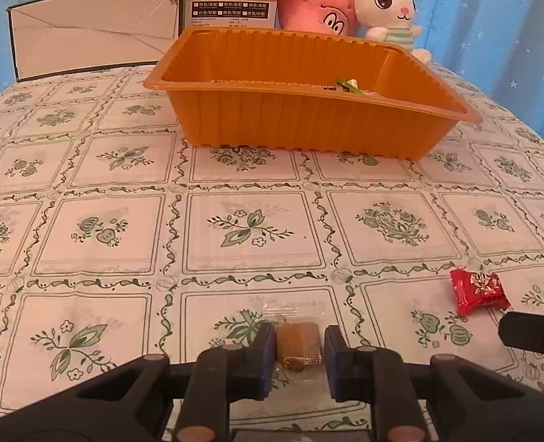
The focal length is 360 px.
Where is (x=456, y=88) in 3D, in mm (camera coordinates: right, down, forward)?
(308, -231, 526)

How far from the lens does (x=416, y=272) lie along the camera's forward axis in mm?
215

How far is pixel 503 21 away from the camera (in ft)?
2.100

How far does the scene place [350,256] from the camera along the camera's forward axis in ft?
0.727

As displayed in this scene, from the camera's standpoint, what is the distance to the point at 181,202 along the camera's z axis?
0.248m

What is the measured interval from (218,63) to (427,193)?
0.284 meters

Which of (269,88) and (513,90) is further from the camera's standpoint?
(513,90)

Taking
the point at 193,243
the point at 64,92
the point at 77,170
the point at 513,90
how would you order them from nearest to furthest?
the point at 193,243
the point at 77,170
the point at 64,92
the point at 513,90

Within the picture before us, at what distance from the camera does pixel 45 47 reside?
0.413m

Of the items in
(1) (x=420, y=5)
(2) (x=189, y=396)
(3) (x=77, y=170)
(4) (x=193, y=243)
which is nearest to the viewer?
(2) (x=189, y=396)

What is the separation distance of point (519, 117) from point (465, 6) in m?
0.329

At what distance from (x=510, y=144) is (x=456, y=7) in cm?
49.9

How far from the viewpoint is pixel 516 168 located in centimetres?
34.7

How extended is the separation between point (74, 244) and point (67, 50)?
38.6cm

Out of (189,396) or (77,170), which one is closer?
(189,396)

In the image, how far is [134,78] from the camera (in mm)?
425

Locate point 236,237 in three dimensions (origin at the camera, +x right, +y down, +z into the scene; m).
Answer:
(-0.023, 0.010, 0.227)

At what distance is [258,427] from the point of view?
0.458 feet

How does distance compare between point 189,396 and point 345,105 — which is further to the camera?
point 345,105

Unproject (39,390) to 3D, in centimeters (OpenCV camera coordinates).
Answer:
(-11.8, 8.0, 13.6)

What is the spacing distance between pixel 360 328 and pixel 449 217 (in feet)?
0.446

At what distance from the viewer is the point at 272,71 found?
1.353 feet

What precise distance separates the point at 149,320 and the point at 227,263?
0.189 feet
